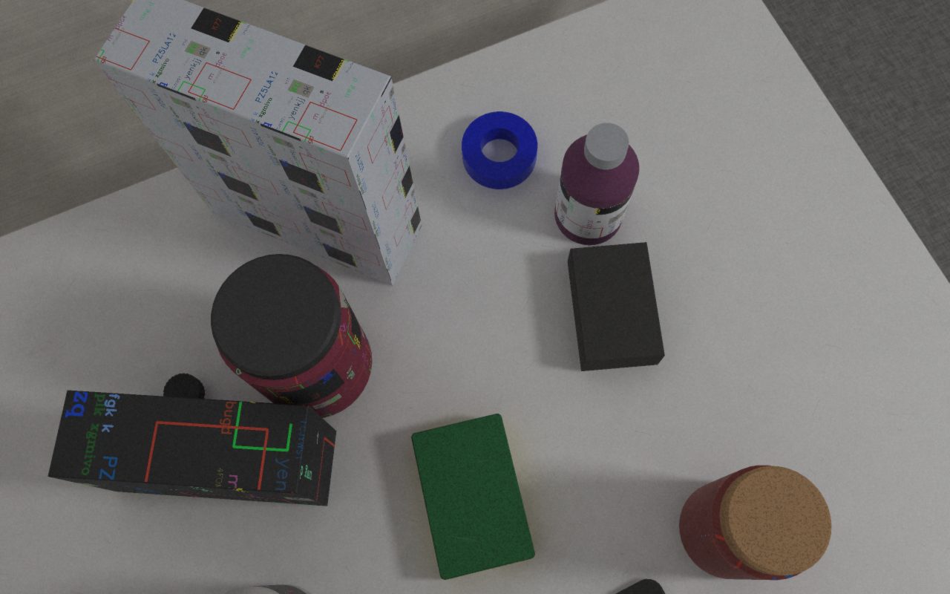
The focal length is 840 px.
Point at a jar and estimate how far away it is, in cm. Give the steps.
Pixel: (756, 524)
Edge pixels: (755, 465), (755, 579)
Span in pixels = 579 - 465 = 114 px
Real span ≈ 6.9 cm
Depth = focal length × real span / span in pixels = 840 × 6.9 / 114 = 50.8 cm
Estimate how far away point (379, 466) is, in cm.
63.8
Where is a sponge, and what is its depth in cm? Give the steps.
Pixel: (472, 497)
Edge pixels: (454, 423), (488, 569)
Span in pixels = √((488 - 454)² + (569 - 423)²) = 150 px
Real span ≈ 10.6 cm
Depth = focal length × real span / span in pixels = 840 × 10.6 / 150 = 59.4 cm
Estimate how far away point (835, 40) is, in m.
1.846
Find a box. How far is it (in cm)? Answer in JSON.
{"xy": [272, 131], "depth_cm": 48.4}
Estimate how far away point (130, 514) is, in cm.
63.1
